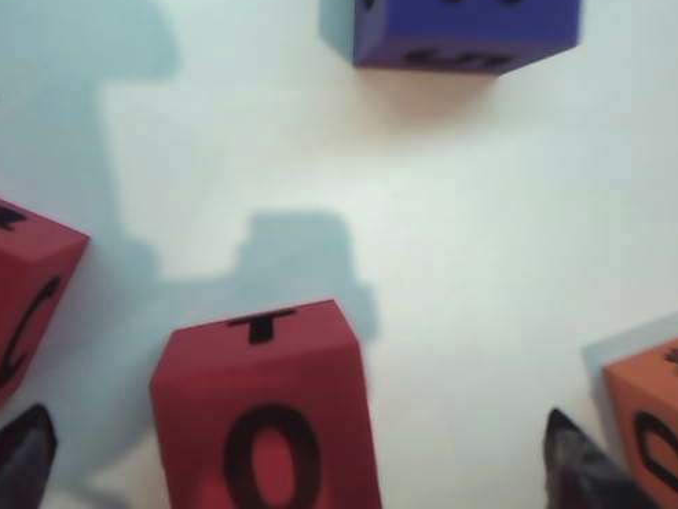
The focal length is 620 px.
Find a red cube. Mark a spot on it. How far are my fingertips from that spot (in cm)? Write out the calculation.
Where the fingertips would meet: at (296, 430), depth ≈ 9.5 cm
Red cube: at (260, 412), depth ≈ 15.0 cm
Forward = object depth − fingertip depth = 15.0 − 9.5 = 5.5 cm
Right of the fingertips ≈ -1.4 cm
Down from the fingertips ≈ 1.7 cm
Distance = √(forward² + right² + down²) = √(5.5² + (-1.4)² + 1.7²) = 5.9 cm
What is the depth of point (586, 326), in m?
0.218
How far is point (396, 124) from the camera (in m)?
0.202
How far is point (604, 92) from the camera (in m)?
0.214
